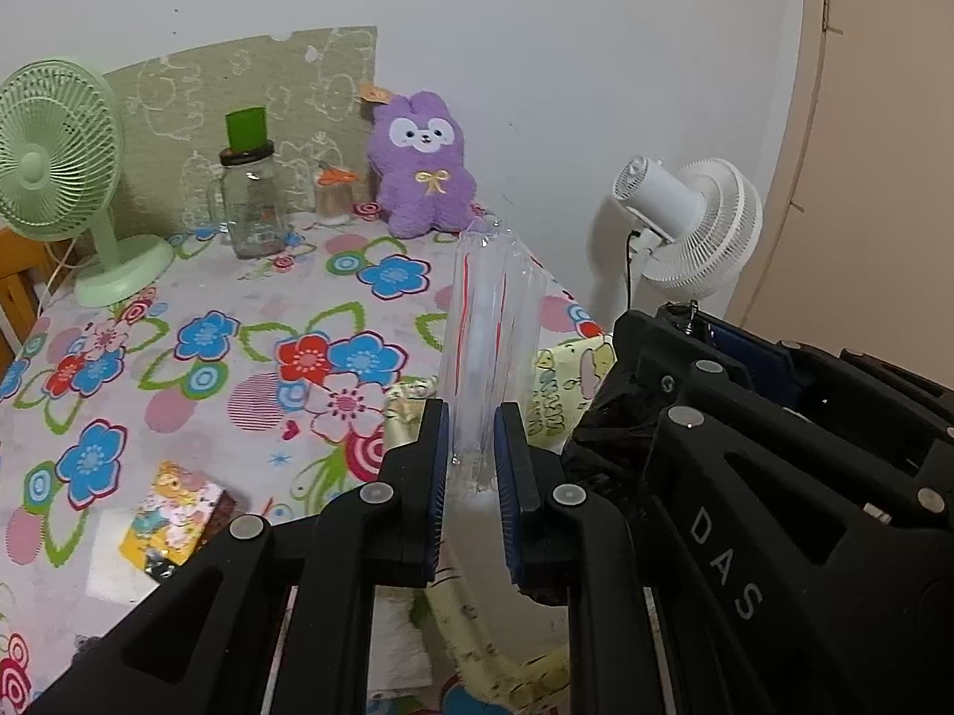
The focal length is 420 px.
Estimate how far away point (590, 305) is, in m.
0.990
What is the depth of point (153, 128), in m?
0.461
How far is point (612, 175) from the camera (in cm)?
80.0
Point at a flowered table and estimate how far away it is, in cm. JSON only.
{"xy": [188, 373], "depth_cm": 32.7}
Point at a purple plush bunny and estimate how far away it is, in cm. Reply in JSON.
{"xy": [423, 167], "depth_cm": 53.3}
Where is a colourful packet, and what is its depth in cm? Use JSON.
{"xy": [171, 517], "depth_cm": 17.2}
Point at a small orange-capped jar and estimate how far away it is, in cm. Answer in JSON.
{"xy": [336, 191], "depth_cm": 55.1}
